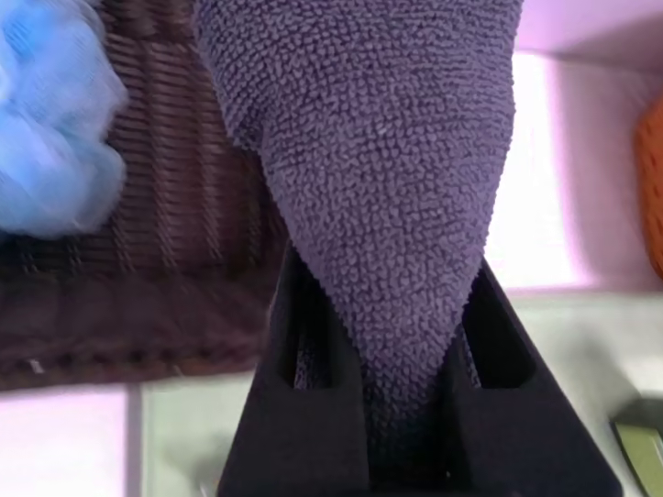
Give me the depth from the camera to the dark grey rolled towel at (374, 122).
approx. 8.9 cm
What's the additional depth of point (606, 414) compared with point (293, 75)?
approx. 27.8 cm
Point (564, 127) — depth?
approx. 40.5 cm
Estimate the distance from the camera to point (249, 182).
approx. 31.4 cm
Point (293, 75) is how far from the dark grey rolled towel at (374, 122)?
approx. 1.5 cm
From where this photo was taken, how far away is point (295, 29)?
approx. 9.1 cm
